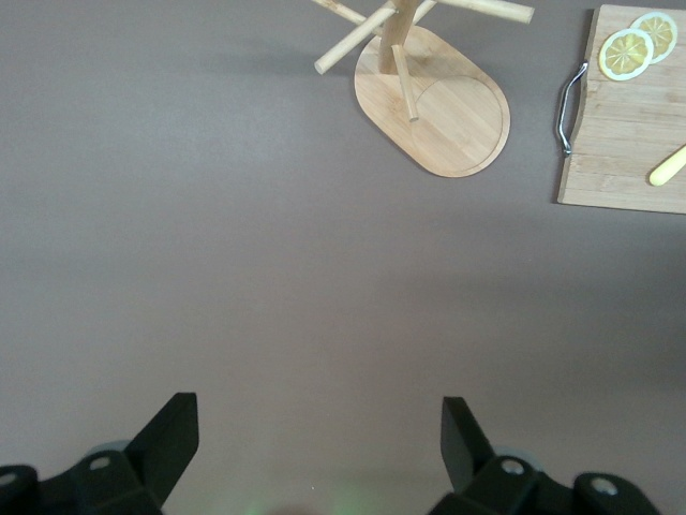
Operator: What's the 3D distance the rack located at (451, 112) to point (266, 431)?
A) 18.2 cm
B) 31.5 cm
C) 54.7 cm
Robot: C
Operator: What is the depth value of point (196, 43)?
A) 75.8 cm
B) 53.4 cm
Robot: B
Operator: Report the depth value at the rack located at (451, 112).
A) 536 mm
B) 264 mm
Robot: A
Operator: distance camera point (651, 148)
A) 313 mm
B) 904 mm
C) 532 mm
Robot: C
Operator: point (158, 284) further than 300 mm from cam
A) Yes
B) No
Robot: A
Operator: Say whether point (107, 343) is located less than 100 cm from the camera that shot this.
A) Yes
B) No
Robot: A
